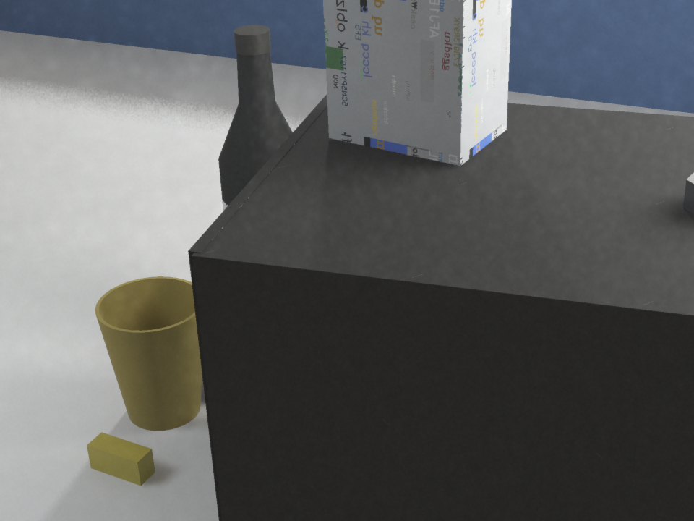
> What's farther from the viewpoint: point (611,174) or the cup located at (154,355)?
cup located at (154,355)
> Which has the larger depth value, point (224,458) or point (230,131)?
point (230,131)
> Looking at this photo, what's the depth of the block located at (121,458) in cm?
87.9
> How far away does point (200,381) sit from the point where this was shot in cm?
95.3
